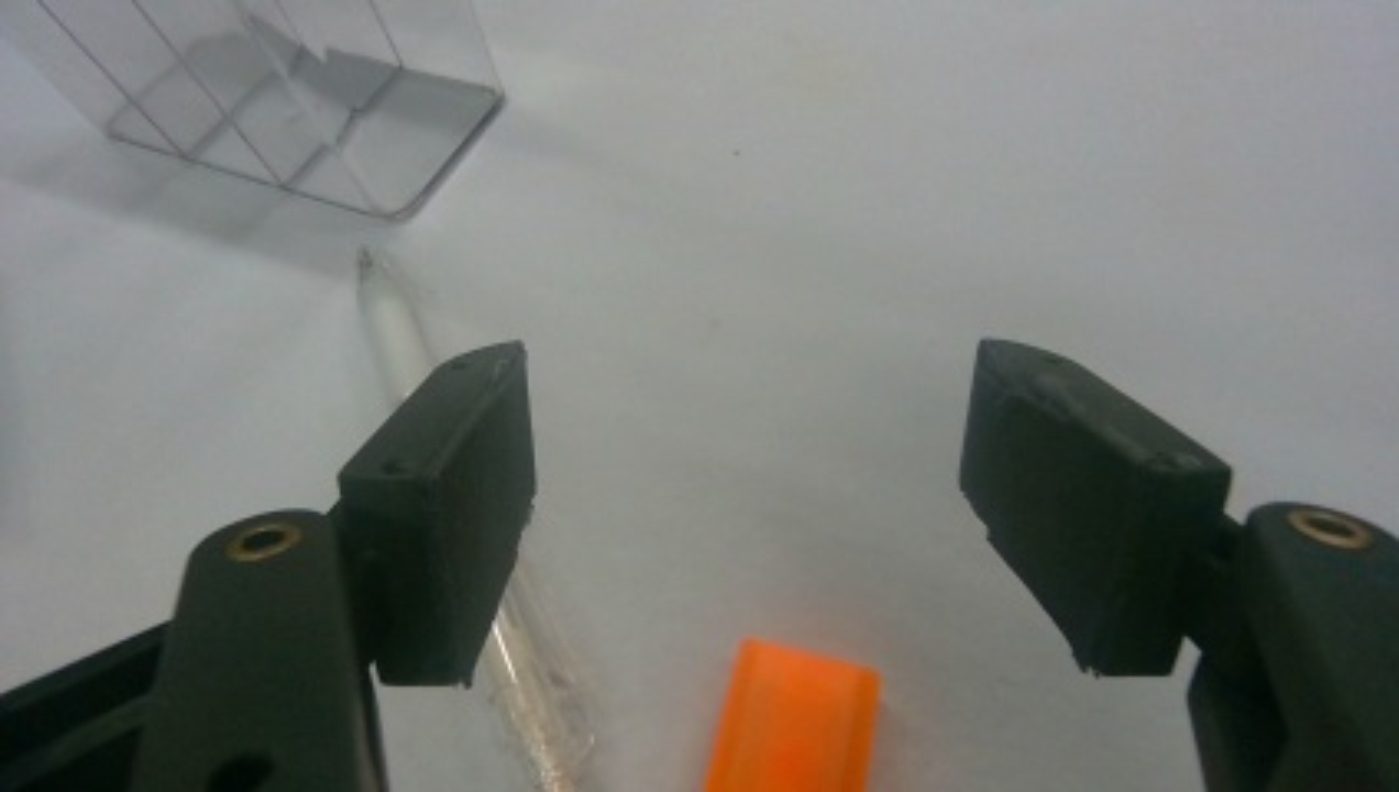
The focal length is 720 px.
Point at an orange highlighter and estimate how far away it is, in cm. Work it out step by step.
Pixel: (793, 744)
Edge pixels: (723, 713), (868, 747)
Size in pixels = sqrt((868 - 723)**2 + (747 - 713)**2) = 149 px
Real size ~ 2.3 cm
Depth = focal length * real size / size in pixels = 720 * 2.3 / 149 = 11.1 cm
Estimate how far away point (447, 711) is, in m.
0.134
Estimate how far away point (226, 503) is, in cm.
16.0
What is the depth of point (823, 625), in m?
0.136
